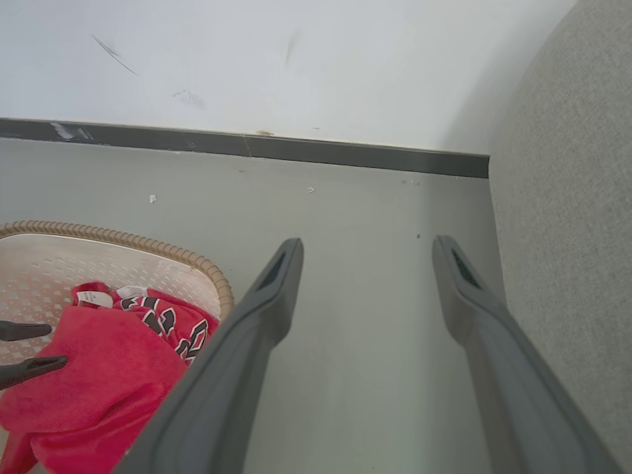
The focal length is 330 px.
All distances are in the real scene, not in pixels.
The straight-line distance between pixel column 386, row 189 and pixel column 578, row 70 is thirty-three centimetres.
The straight-line distance between pixel column 503, row 426 and pixel column 491, row 33 is forty-one centimetres.
The straight-line distance between pixel column 399, row 64 and pixel column 393, row 276 is twenty-seven centimetres.
In camera coordinates, pixel column 578, row 70 has a depth of twenty centimetres.
In this image, the depth of pixel column 503, row 426 is roughly six centimetres.
Pixel column 399, row 64 has a depth from the camera of thirty-nine centimetres.
The camera sees pixel column 544, row 182 at a depth of twenty-two centimetres.
The camera sees pixel column 393, row 276 at a depth of forty-four centimetres.
